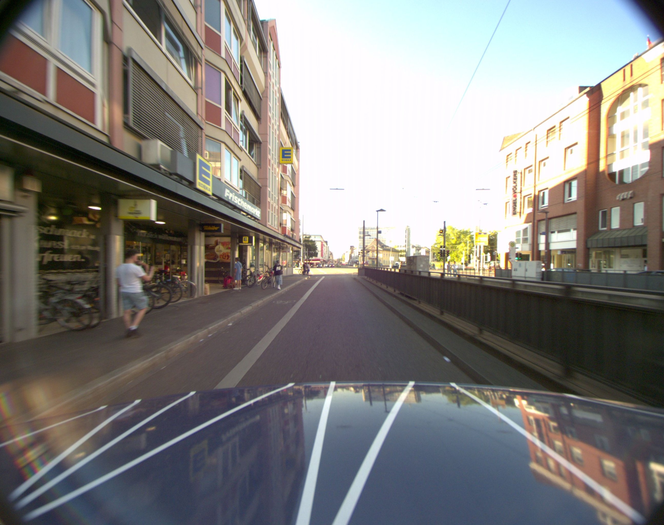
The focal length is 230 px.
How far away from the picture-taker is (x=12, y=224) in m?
3.85

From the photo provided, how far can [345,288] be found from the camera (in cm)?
1435

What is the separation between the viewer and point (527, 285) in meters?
13.6

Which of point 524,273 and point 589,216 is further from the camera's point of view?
point 589,216

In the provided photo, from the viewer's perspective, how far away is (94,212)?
6567 millimetres

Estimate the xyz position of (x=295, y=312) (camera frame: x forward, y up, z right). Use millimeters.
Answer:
(7960, -1619, -1287)

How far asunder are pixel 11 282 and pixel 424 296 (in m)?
8.11

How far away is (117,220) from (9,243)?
1836mm

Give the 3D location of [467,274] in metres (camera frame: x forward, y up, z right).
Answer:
(23.38, -0.98, 13.48)

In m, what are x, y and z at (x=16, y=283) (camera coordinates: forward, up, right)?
(3.92, -0.31, -5.32)

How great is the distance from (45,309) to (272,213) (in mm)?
13791

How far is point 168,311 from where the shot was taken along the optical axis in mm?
7153

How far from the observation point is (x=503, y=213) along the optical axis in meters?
31.0

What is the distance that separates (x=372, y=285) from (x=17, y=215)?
12870 mm

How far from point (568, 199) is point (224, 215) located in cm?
3075

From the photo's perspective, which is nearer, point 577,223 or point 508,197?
point 577,223

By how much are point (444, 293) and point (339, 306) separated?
449cm

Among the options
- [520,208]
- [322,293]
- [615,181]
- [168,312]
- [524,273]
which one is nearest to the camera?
[168,312]

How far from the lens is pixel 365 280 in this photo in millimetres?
17815

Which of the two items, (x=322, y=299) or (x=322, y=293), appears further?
(x=322, y=293)

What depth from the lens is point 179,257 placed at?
1258 cm

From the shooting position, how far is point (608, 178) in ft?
68.2

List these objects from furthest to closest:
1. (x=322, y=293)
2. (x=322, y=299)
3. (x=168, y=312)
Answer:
1. (x=322, y=293)
2. (x=322, y=299)
3. (x=168, y=312)
